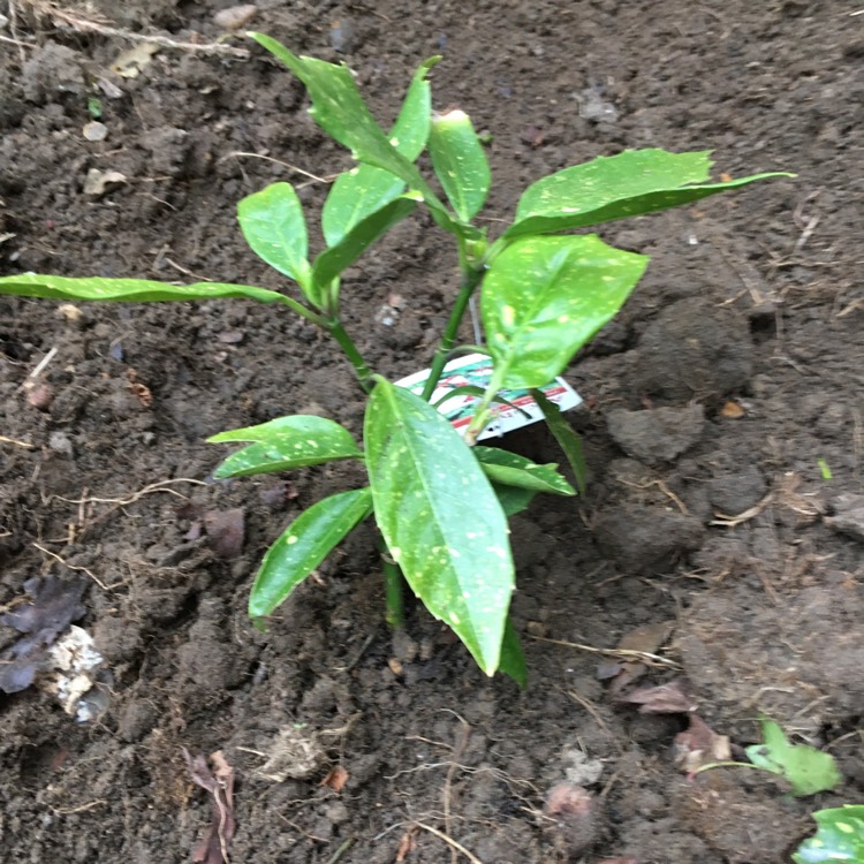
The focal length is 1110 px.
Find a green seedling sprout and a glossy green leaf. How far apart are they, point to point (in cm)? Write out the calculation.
Green seedling sprout: at (788, 762), depth ~ 51.4 cm
Glossy green leaf: at (440, 517), depth ~ 44.8 cm
Gap across the image ~ 20.0 cm
Depth gap = 51.4 - 44.8 = 6.6 cm
Distance = sqrt(gap across the image**2 + depth gap**2) = sqrt(20.0**2 + 6.6**2) = 21.1 cm
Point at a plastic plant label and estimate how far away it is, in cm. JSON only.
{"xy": [477, 381], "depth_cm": 58.6}
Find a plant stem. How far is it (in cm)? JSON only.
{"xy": [452, 328], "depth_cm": 51.4}
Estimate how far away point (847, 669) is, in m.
0.52
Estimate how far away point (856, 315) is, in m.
0.62
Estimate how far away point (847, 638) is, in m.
0.53
